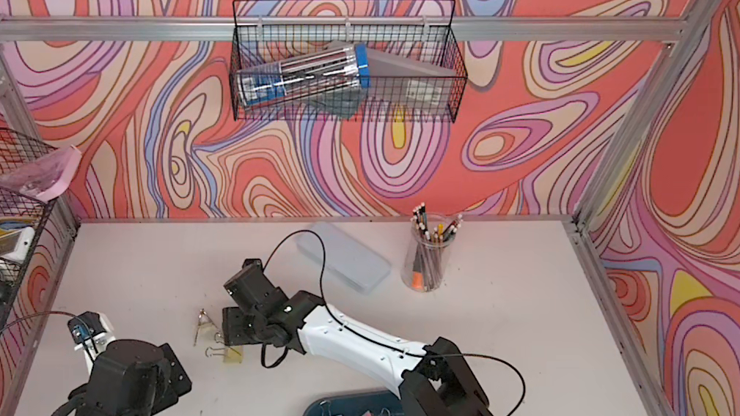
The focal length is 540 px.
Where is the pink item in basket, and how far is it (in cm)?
(45, 175), 78.9 cm
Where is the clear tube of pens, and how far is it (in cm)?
(347, 65), 79.8 cm
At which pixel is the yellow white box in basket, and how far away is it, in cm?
(10, 236), 75.9 cm
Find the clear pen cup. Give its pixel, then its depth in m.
(427, 248), 1.015 m
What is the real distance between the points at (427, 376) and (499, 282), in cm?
53.2
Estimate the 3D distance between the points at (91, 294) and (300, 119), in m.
0.652
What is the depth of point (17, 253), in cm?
73.2
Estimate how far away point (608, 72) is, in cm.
100.1
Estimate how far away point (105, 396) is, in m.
0.511
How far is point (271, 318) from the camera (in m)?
0.761
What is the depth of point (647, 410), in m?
0.952
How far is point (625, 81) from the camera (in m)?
1.013
